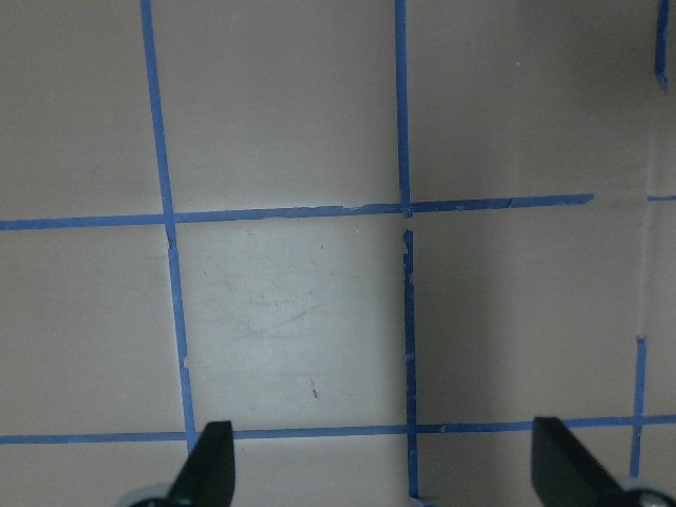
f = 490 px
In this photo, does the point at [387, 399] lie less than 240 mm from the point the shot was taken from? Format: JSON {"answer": false}
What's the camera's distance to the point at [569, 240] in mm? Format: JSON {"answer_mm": 484}
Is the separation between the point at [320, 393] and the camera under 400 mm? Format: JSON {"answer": false}
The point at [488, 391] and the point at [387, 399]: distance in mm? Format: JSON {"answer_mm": 106}
